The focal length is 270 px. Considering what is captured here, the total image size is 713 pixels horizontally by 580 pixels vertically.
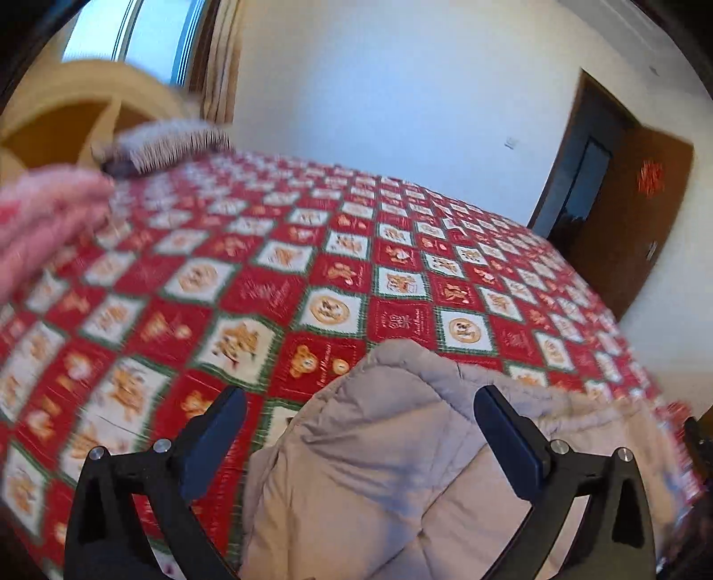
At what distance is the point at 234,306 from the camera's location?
0.997ft

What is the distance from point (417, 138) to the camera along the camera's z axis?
162.6cm

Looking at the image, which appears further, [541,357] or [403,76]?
[403,76]

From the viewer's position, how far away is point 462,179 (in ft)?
5.852

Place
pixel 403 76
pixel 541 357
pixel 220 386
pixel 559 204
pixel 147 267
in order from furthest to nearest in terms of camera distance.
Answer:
pixel 559 204, pixel 403 76, pixel 541 357, pixel 147 267, pixel 220 386

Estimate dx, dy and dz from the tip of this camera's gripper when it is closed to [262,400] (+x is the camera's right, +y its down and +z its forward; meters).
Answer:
(-0.090, 0.051, 0.103)

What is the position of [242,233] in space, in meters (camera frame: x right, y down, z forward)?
(-0.206, -0.130, 0.440)

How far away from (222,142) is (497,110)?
1813 mm

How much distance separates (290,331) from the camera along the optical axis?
307mm

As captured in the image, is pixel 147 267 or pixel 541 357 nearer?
pixel 147 267

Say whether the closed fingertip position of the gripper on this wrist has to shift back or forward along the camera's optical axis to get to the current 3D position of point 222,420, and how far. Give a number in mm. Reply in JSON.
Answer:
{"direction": "back", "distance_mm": 50}

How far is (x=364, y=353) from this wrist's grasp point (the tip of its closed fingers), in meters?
0.179

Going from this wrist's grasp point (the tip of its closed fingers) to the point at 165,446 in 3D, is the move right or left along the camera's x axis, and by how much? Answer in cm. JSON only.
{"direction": "left", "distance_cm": 5.7}

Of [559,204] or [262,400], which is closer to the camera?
[262,400]

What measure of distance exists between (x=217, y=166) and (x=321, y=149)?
42.84 inches

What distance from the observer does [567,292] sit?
1.994 ft

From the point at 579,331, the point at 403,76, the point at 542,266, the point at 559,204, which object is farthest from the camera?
the point at 559,204

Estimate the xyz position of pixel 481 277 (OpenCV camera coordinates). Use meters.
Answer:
(0.249, -0.060, 0.518)

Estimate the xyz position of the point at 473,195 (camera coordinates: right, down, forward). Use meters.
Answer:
(0.876, -0.855, 1.846)

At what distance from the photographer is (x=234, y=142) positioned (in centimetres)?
155.5

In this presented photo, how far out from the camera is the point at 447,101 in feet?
4.689

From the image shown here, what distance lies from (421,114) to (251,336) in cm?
190.8

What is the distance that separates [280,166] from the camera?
910 mm

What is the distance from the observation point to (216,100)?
1.116 metres

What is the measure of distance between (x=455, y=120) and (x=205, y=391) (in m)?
2.067

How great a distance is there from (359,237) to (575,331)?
0.513 meters

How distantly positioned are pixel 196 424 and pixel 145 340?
242 millimetres
